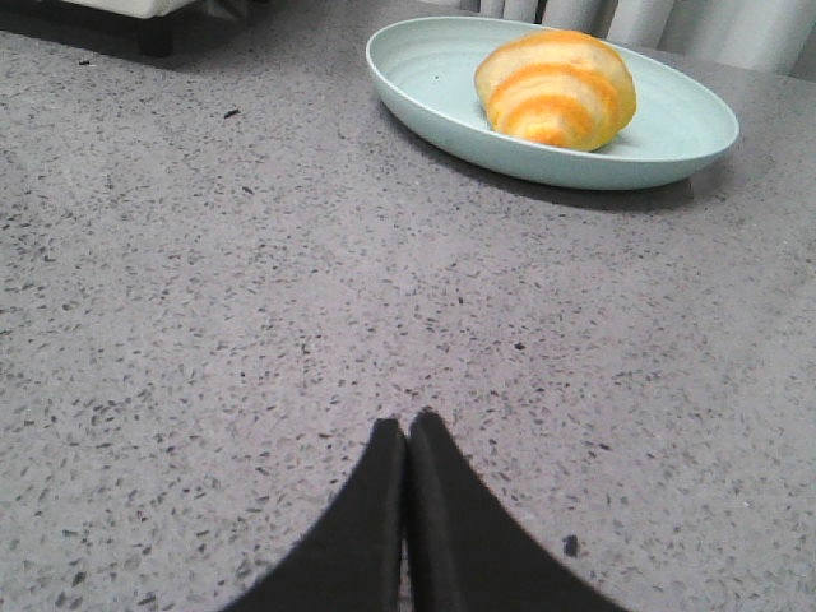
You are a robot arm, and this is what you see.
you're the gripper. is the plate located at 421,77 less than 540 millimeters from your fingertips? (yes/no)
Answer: yes
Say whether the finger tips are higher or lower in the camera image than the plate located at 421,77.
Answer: lower
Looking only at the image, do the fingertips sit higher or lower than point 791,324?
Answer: lower
